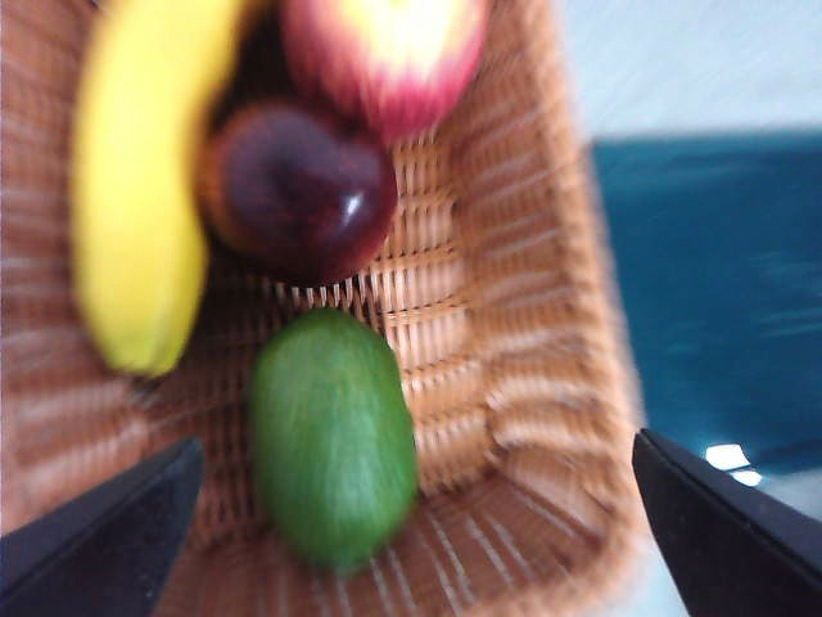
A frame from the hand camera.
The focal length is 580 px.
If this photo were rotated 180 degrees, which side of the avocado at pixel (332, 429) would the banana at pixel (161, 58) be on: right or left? right
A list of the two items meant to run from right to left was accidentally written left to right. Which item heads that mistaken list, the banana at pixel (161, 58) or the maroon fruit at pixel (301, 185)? the banana
